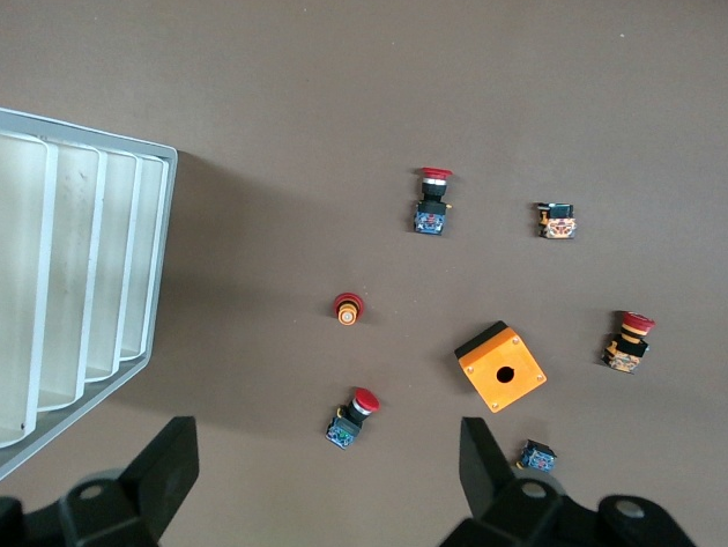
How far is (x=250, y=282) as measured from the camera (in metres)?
0.580

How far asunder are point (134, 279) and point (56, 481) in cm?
35.5

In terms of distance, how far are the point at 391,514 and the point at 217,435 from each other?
0.897 feet

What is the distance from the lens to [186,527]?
0.647 meters

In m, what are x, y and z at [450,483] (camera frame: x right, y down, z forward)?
(0.123, 0.301, 0.633)

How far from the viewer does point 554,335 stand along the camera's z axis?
1.944 ft

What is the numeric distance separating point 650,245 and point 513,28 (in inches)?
12.60

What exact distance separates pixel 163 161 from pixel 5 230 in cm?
22.3

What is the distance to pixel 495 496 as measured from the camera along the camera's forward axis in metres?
0.113

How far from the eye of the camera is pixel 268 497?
637 mm

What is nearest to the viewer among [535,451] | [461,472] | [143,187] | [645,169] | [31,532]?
[31,532]

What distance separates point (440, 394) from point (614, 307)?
257mm

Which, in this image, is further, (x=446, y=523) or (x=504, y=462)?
(x=446, y=523)

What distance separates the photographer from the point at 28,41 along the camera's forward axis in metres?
0.528

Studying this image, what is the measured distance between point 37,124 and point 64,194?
10.7 cm

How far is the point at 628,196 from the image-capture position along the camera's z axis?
0.559 metres

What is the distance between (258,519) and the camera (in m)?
0.644

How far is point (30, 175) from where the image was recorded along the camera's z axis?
33.4 cm

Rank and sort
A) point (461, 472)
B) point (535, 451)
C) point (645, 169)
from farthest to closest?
point (535, 451) > point (645, 169) > point (461, 472)

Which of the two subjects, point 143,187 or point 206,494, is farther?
point 206,494

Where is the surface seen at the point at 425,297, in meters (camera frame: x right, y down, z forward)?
(0.081, 0.032, 0.583)

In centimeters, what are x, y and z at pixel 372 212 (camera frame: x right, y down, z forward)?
(1.1, -7.7, 56.3)

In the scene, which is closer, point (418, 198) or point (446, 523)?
point (418, 198)
